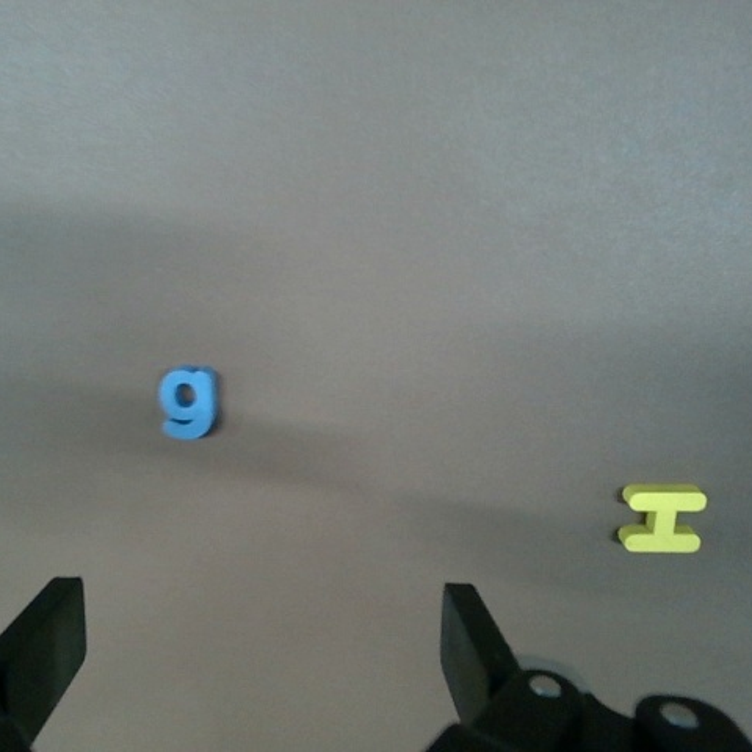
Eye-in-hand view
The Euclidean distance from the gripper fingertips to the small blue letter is 13.0 centimeters.
